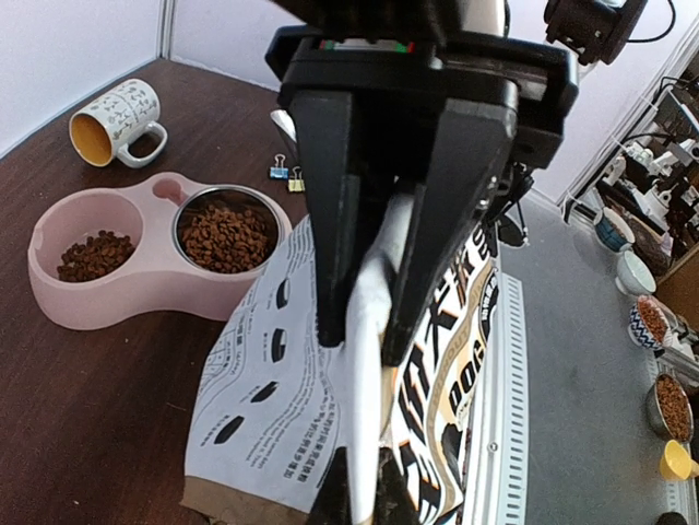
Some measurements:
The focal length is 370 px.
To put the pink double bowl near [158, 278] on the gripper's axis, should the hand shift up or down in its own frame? down
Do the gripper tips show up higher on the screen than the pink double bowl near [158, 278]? no
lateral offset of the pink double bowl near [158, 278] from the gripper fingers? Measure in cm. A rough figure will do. left 19 cm
